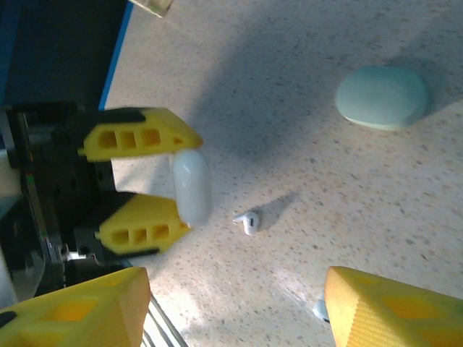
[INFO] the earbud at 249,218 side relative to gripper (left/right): right
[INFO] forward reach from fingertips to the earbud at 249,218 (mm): 160
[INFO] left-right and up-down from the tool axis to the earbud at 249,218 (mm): 15 to the right, 86 down
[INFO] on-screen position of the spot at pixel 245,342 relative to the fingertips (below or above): below
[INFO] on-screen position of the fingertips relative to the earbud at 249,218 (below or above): below
